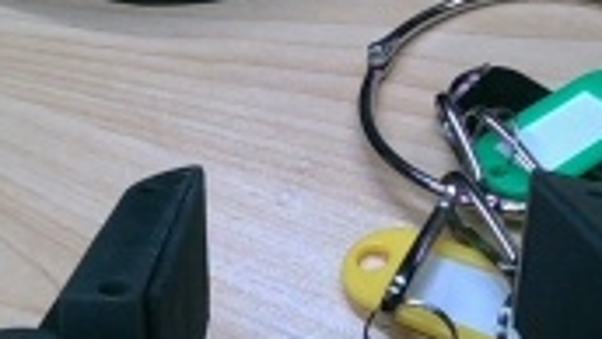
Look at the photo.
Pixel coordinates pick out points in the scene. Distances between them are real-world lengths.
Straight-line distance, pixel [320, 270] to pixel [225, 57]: 3.2 in.
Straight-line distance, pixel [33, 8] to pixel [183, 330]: 7.6 in.
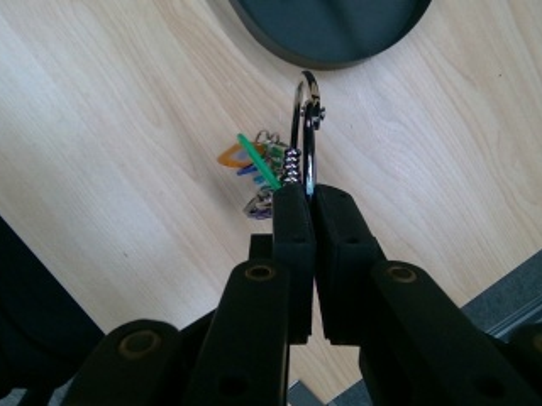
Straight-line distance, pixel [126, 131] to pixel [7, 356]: 10.8 in.
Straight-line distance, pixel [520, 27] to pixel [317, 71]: 6.8 in.
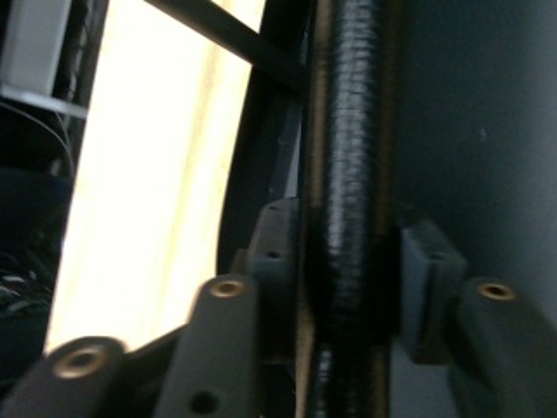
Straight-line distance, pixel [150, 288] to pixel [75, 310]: 4.1 in.
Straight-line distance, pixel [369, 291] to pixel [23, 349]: 64.8 in.
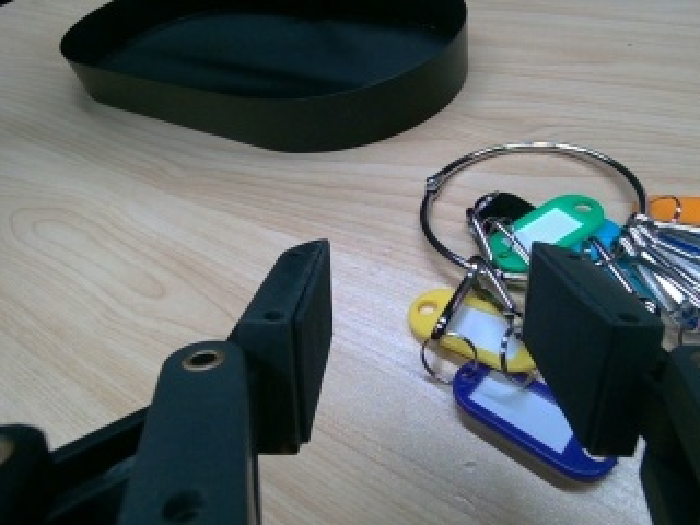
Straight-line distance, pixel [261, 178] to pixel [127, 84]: 4.6 in.
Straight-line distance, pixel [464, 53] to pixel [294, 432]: 9.2 in.
